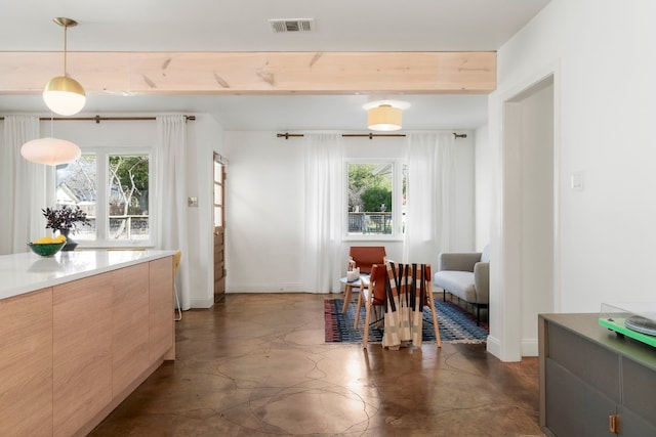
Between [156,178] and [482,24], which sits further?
[156,178]

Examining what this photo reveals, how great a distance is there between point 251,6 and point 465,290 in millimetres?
3655

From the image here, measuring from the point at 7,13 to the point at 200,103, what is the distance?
2.37m

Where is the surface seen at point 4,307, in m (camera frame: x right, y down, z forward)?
(-1.16, 0.32, 1.56)

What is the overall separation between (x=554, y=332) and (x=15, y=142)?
21.3 feet

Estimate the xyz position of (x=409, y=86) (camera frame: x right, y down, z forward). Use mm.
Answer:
(689, -1117, 3670)

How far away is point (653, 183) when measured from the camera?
6.24ft

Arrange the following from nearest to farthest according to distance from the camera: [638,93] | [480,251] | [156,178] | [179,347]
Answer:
[638,93]
[179,347]
[156,178]
[480,251]

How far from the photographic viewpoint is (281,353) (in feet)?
12.4

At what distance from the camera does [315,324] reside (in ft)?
15.8

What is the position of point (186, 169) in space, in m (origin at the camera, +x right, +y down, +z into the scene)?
(-1.86, -0.65, 5.70)

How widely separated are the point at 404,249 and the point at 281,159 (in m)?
2.41

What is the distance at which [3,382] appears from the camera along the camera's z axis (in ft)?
5.09

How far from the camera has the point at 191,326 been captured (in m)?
4.72

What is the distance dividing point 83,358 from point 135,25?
2.34 metres

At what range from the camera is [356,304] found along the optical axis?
233 inches

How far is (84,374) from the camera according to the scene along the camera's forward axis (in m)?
2.12

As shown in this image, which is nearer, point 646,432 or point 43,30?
point 646,432

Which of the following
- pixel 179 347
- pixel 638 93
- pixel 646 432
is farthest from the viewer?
pixel 179 347

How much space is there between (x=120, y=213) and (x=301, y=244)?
2637mm

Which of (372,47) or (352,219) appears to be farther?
(352,219)

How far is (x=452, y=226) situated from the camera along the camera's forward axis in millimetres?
6781

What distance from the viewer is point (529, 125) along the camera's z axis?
3.59m
